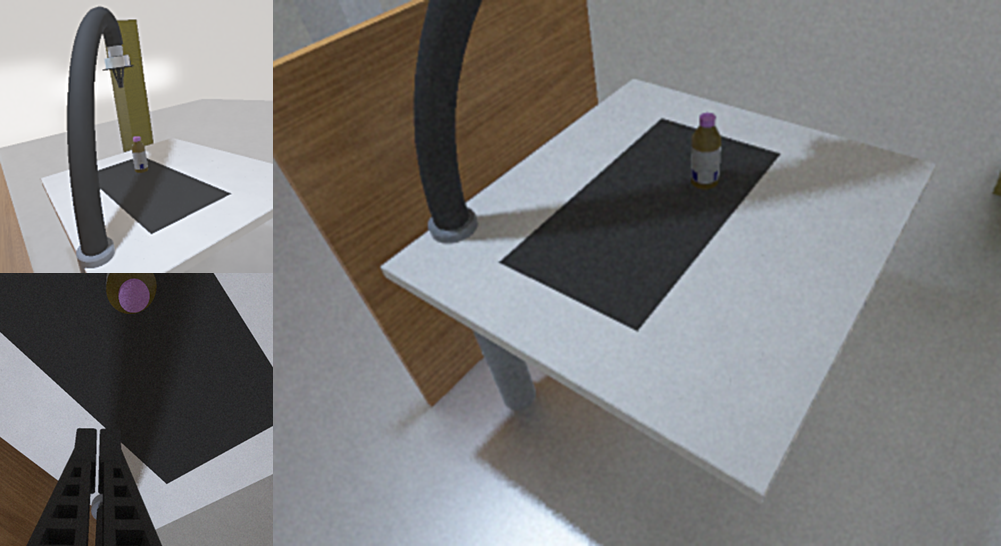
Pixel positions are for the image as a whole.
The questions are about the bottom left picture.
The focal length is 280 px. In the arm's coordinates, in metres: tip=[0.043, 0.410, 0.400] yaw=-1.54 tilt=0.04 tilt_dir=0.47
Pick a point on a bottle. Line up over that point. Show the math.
Bottle: pixel (133, 287)
Spot straight below the gripper: (106, 282)
Error right in the image ≈ 0.027 m
Error up in the image ≈ 0.020 m
Image right, in the arm's axes = (cos(yaw), sin(yaw)) = (cos(-1.54), sin(-1.54)) = (0.031, -1.000)
Image up, in the arm's axes = (-sin(yaw), cos(yaw)) = (1.000, 0.031)
Move = error right × image right + error up × image up = 0.027 × (0.031, -1.000) + 0.020 × (1.000, 0.031) = (0.021, -0.026) m
Target = tip + move = (0.043, 0.410) + (0.021, -0.026) = (0.064, 0.384) m
Distance to move = √(0.021² + (-0.026)²) = 0.033 m
Lined up before moving (within 0.02 m)? 0.033 ≥ 0.02, so no
